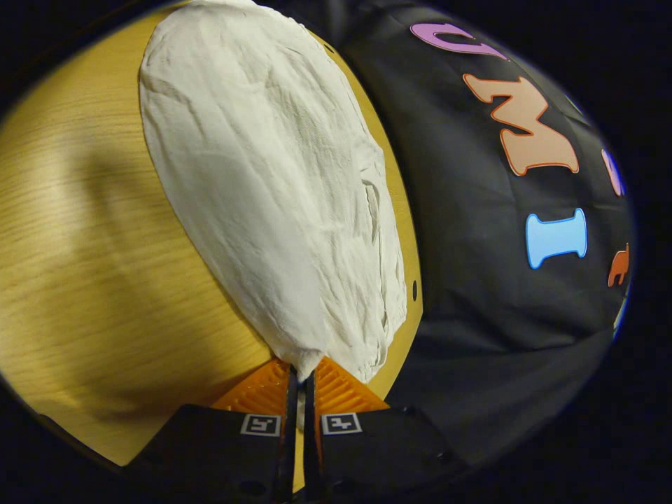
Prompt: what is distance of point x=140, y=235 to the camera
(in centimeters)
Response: 6.5 cm.

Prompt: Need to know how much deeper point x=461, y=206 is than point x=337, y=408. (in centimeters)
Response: 48.4 cm.

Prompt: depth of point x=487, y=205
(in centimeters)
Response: 52.2 cm.

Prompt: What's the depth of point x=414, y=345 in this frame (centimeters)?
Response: 76.9 cm.

